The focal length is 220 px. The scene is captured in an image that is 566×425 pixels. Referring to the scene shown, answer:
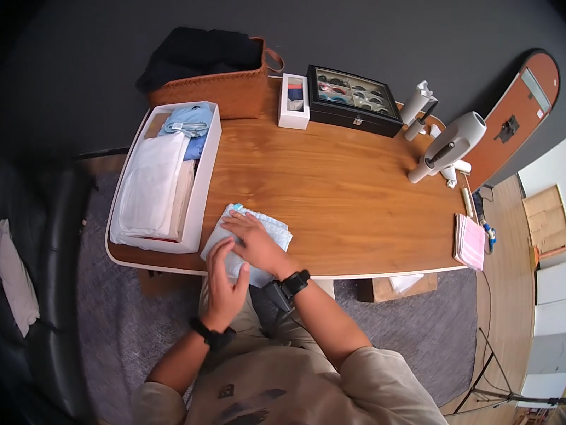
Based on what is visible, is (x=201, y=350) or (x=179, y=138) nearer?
(x=201, y=350)

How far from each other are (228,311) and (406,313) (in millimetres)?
1393

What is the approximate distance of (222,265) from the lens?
1.212 feet

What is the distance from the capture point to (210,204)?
0.542m

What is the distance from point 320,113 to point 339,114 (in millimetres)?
60

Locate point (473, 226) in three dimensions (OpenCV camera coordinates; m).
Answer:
(0.732, 0.045, 0.600)

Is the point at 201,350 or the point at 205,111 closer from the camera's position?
the point at 201,350

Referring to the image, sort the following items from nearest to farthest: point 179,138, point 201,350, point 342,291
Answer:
point 201,350 < point 179,138 < point 342,291

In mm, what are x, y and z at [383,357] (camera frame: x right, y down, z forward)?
(187, 272, 310)

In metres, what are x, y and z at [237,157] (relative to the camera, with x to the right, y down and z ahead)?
(-0.132, -0.159, 0.609)

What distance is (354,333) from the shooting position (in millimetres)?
355

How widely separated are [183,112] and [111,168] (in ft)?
4.768

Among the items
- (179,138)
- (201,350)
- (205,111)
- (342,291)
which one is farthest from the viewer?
(342,291)

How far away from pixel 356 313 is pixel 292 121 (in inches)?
45.30

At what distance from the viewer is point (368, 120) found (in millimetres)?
650

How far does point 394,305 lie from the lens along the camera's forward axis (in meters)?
1.229

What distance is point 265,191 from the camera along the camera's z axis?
0.577 meters

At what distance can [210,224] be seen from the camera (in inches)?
20.74

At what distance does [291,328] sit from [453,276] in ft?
5.483

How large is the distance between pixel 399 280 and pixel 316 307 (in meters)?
0.932

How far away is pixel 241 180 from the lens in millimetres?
581

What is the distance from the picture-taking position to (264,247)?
434mm

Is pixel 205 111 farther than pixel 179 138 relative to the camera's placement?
Yes
